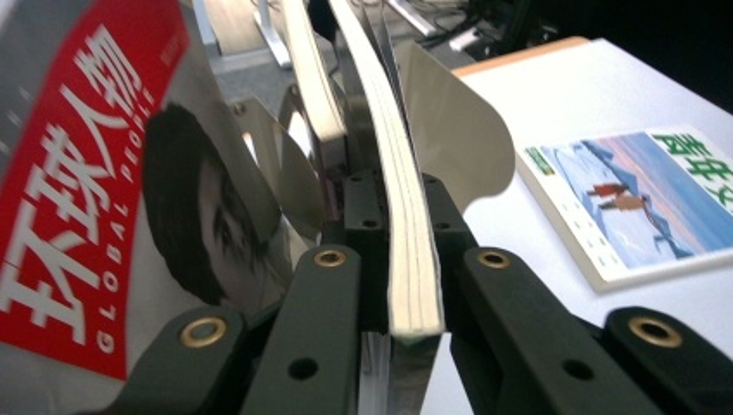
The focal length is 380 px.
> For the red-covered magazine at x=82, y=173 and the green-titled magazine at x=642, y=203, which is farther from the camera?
The green-titled magazine.
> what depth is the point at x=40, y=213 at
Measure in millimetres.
97 mm.
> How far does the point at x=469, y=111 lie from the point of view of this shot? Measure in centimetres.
27.5 cm.
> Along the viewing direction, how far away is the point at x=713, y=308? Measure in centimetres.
35.4 cm.
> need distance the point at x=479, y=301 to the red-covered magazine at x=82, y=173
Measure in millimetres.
124 mm.
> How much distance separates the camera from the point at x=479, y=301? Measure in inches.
2.7 in.
